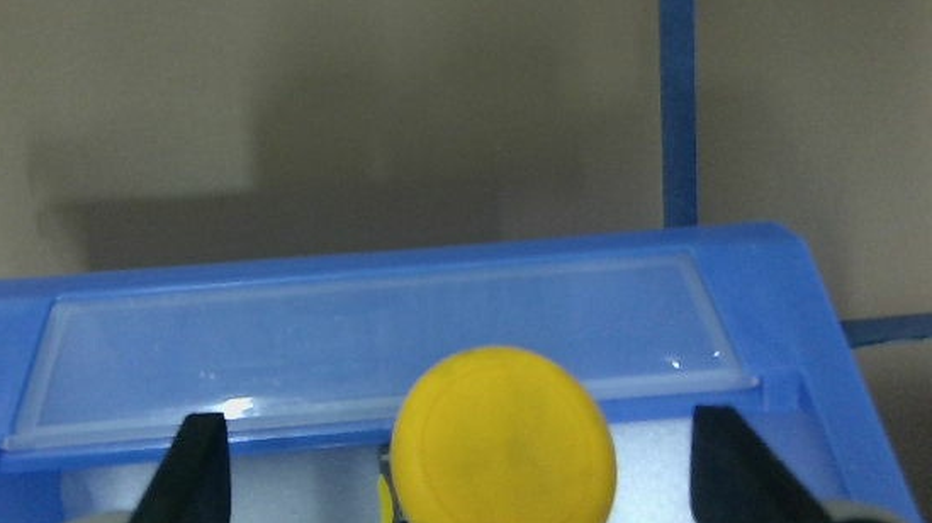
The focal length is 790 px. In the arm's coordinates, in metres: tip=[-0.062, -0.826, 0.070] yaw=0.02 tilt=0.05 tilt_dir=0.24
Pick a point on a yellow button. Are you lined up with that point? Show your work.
Yellow button: pixel (503, 452)
Spot straight below the gripper: (454, 433)
Error right in the picture ≈ 0.005 m
Error up in the picture ≈ 0.009 m, after correcting for the viewing angle (in raw pixels, the point is below the landing spot)
Picture right, in the arm's axes = (cos(yaw), sin(yaw)) = (cos(0.02), sin(0.02)) = (1.000, 0.020)
Picture up, in the arm's axes = (-sin(yaw), cos(yaw)) = (-0.020, 1.000)
Move = error right * picture right + error up * picture up = 0.005 * (1.000, 0.020) + 0.009 * (-0.020, 1.000) = (0.005, 0.009) m
New position = tip + move = (-0.062, -0.826) + (0.005, 0.009) = (-0.057, -0.817) m
Distance to move = sqrt(0.005^2 + 0.009^2) = 0.010 m
Lined up (within 0.02 m)? 0.010 < 0.02, so yes
